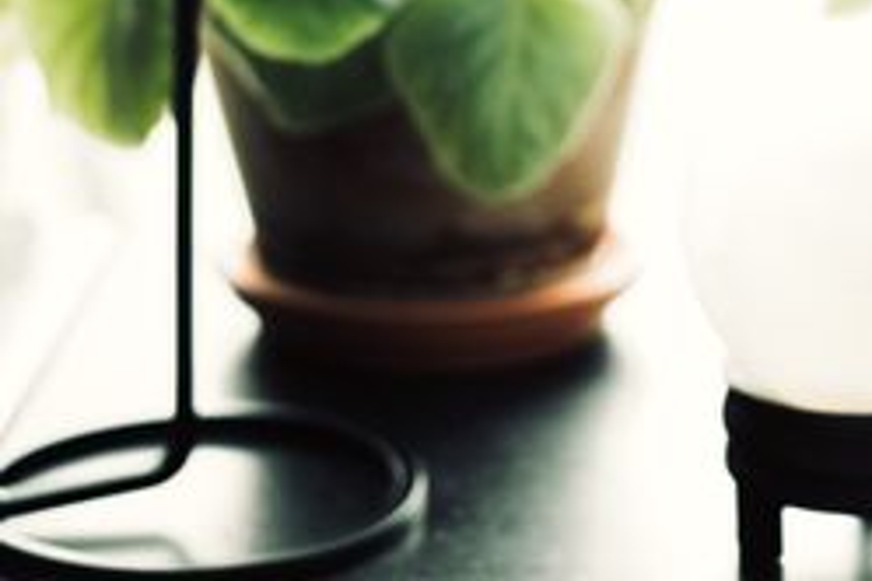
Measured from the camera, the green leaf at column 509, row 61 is 0.98 meters away.
